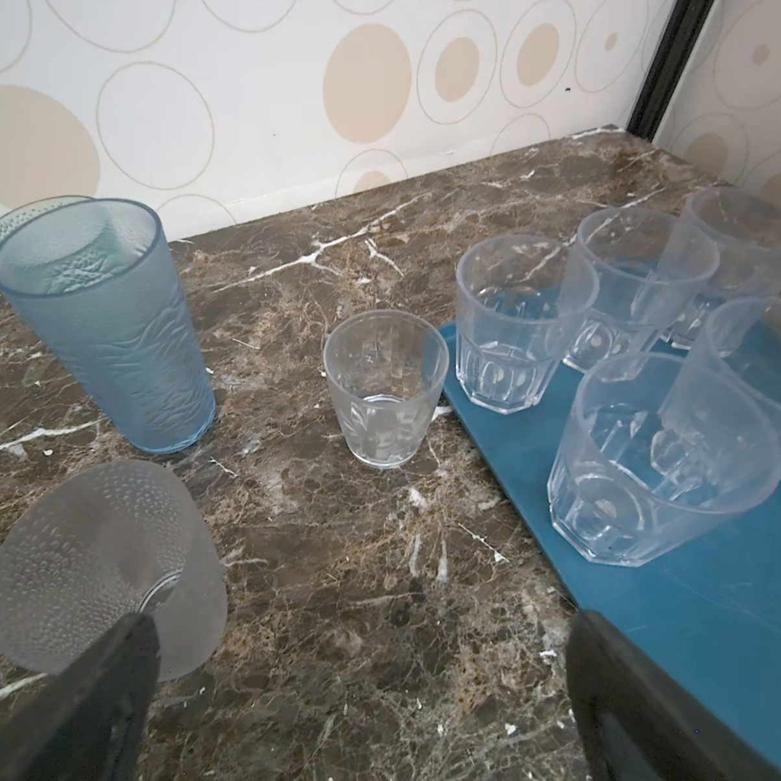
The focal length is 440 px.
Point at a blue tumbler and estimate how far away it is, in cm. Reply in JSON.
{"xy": [79, 264], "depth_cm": 25.7}
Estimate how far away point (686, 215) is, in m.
0.310
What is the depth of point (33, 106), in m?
0.377
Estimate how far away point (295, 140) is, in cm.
48.3
